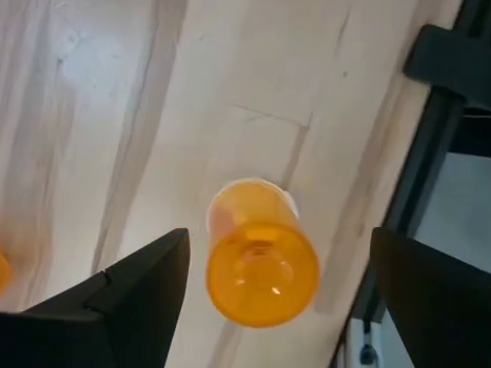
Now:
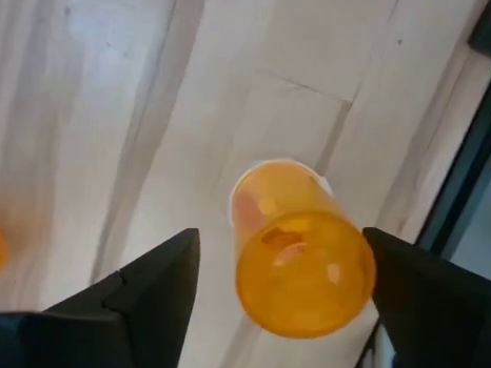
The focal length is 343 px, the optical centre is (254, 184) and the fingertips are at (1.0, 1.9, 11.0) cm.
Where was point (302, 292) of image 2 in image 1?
[262, 288]
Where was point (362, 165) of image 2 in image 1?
[321, 179]
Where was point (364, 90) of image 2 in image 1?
[317, 117]
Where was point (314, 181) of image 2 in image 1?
[278, 196]
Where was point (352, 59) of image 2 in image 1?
[305, 90]
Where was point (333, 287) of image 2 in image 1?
[287, 285]
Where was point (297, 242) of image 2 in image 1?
[259, 249]
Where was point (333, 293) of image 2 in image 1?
[286, 291]
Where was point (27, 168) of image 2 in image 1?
[29, 197]
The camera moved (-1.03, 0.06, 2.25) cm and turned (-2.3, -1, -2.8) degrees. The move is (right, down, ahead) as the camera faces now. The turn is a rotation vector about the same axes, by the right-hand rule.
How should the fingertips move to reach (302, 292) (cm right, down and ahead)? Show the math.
In image 1: (262, 288)
Lens distortion: small
Corrected for the turn = (262, 288) rotated by (2.3, 1, 2.8) degrees = (263, 274)
Shift in x = 263 - 302 = -39 px
Pixels from centre = 263 - 254 = 9 px
Depth = (focal length * move right - pixels from centre * move ahead) / shift = (343 * (-1.03) - 9 * 2.25) / (-39) = (-353.29 - 20.25) / (-39) = -373.54 / (-39) = 9.6 cm
Right of the camera = (x - centre x) * depth / focal length = (302 - 254) * 9.6 / 343 = 1.3 cm
Down from the camera = (y - centre y) * depth / focal length = (292 - 184) * 9.6 / 343 = 3.0 cm
Offset = (right, down, depth) - fingertips = (1.3, 3.0, 9.6) - (1.0, 1.9, 11.0) = (0.3, 1.1, -1.4) cm
Between the fingers? yes
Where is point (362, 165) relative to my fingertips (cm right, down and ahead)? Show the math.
In image 1: (321, 179)
Lens distortion: small
Corrected for the turn = (321, 179) rotated by (2.3, 1, 2.8) degrees = (328, 169)
Shift in x = 328 - 362 = -34 px
Pixels from centre = 328 - 254 = 74 px
Depth = (focal length * move right - pixels from centre * move ahead) / shift = (343 * (-1.03) - 74 * 2.25) / (-34) = (-353.29 - 166.5) / (-34) = -519.79 / (-34) = 15.3 cm
Right of the camera = (x - centre x) * depth / focal length = (362 - 254) * 15.3 / 343 = 4.8 cm
Down from the camera = (y - centre y) * depth / focal length = (165 - 184) * 15.3 / 343 = -0.8 cm
Offset = (right, down, depth) - fingertips = (4.8, -0.8, 15.3) - (1.0, 1.9, 11.0) = (3.8, -2.7, 4.3) cm
Between the fingers? no
